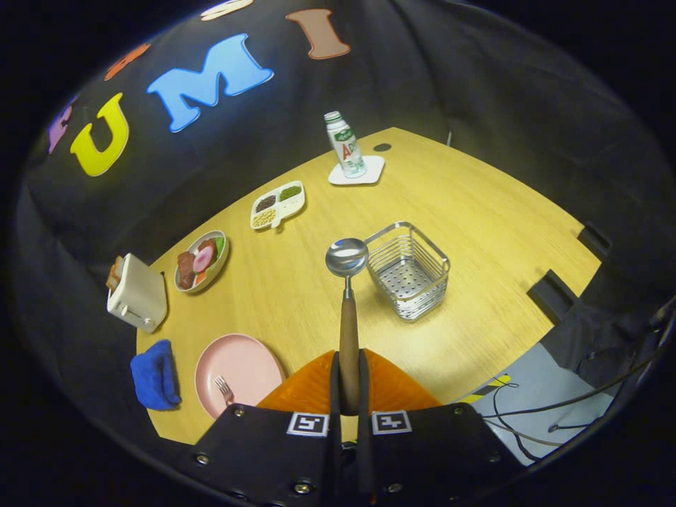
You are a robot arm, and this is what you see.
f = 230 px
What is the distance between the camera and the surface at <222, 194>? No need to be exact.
65 centimetres
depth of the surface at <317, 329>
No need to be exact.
32 centimetres
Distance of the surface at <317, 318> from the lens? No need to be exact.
33 centimetres
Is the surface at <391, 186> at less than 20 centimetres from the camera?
no
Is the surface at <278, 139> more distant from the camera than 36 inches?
no
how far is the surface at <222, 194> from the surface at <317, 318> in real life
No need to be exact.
57 centimetres
